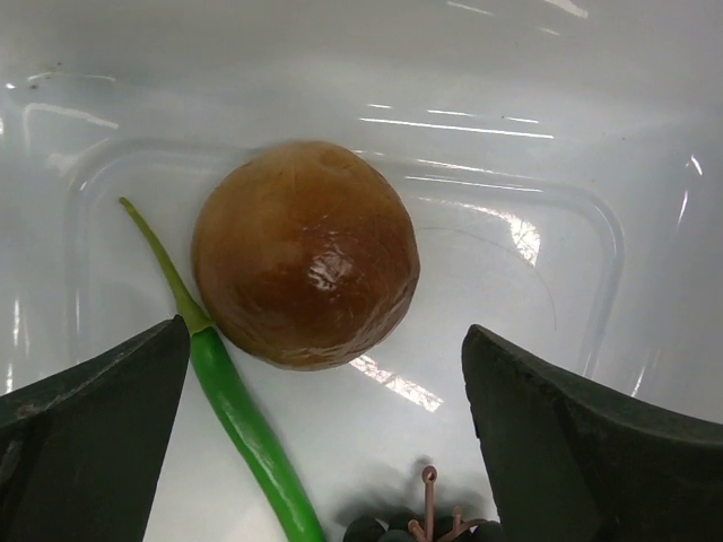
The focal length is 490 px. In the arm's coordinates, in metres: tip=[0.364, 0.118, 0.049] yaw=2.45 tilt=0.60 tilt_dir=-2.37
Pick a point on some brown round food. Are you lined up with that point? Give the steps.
Brown round food: at (306, 264)
Where the gripper would land if lowered straight down: (322, 337)
Gap right in the image ≈ -0.005 m
Gap up in the image ≈ 0.023 m
Image right, in the arm's axes = (cos(yaw), sin(yaw)) = (cos(2.45), sin(2.45)) = (-0.770, 0.638)
Image up, in the arm's axes = (-sin(yaw), cos(yaw)) = (-0.638, -0.770)
Move = gap right · image right + gap up · image up = -0.005 · (-0.770, 0.638) + 0.023 · (-0.638, -0.770) = (-0.011, -0.021) m
New position = tip + move = (0.364, 0.118) + (-0.011, -0.021) = (0.353, 0.097) m
Length of the move = √((-0.011)² + (-0.021)²) = 0.024 m
Lined up (within 0.02 m)? 0.024 ≥ 0.02, so no
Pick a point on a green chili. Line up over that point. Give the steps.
Green chili: at (246, 426)
Where the gripper would land if lowered straight down: (322, 337)
Gap right in the image ≈ -0.028 m
Gap up in the image ≈ -0.044 m
Image right, in the arm's axes = (cos(yaw), sin(yaw)) = (cos(2.45), sin(2.45)) = (-0.770, 0.638)
Image up, in the arm's axes = (-sin(yaw), cos(yaw)) = (-0.638, -0.770)
Move = gap right · image right + gap up · image up = -0.028 · (-0.770, 0.638) + (-0.044) · (-0.638, -0.770) = (0.050, 0.016) m
New position = tip + move = (0.364, 0.118) + (0.050, 0.016) = (0.414, 0.134) m
Length of the move = √(0.050² + 0.016²) = 0.052 m
Lined up before moving (within 0.02 m)? 0.052 ≥ 0.02, so no
